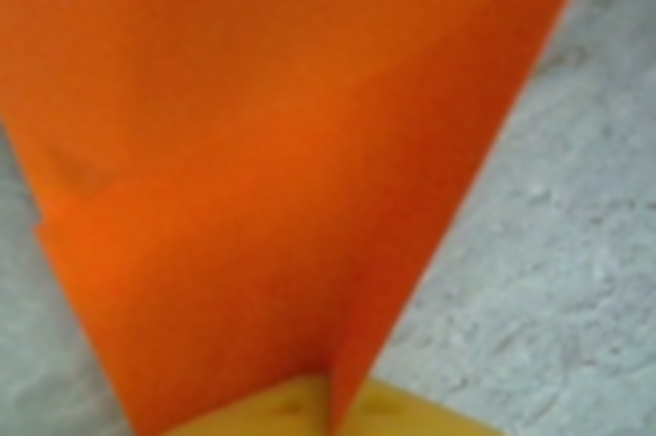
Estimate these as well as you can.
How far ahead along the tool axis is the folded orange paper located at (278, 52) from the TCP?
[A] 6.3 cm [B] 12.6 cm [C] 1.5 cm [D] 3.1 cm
C
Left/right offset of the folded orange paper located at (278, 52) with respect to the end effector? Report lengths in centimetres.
left by 0.7 cm
